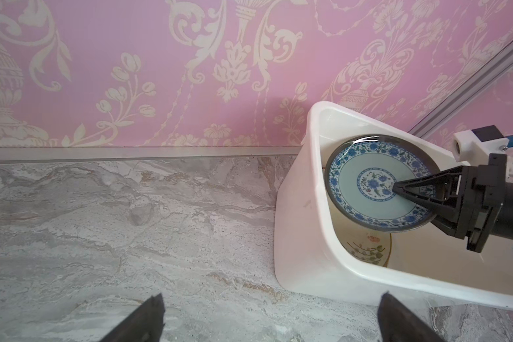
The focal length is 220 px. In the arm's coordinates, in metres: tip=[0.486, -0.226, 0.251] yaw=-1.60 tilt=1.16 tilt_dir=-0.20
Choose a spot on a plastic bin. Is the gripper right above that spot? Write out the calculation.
Plastic bin: at (303, 246)
Spot straight below the gripper: (199, 341)
Gap right in the picture ≈ 0.087 m
Gap up in the picture ≈ 0.081 m
Picture right, in the arm's axes = (cos(yaw), sin(yaw)) = (cos(-1.60), sin(-1.60)) = (-0.029, -1.000)
Picture up, in the arm's axes = (-sin(yaw), cos(yaw)) = (1.000, -0.029)
Move = gap right × picture right + gap up × picture up = 0.087 × (-0.029, -1.000) + 0.081 × (1.000, -0.029) = (0.078, -0.089) m
Target = tip + move = (0.486, -0.226) + (0.078, -0.089) = (0.564, -0.315) m
Length of the move = √(0.078² + (-0.089)²) = 0.118 m
Lined up (within 0.02 m)? 0.118 ≥ 0.02, so no
